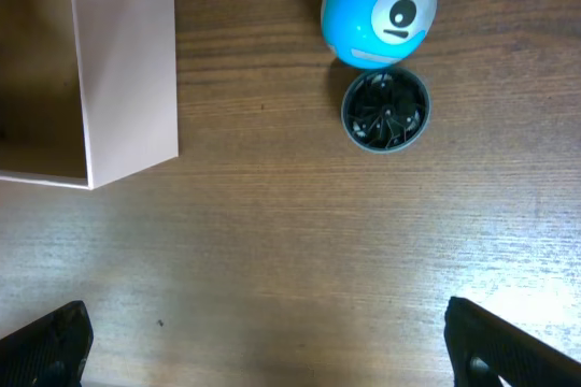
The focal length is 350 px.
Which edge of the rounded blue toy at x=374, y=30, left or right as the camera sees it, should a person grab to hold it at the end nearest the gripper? left
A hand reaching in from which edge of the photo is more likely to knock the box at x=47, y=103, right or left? left
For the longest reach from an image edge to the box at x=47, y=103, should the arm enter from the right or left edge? right
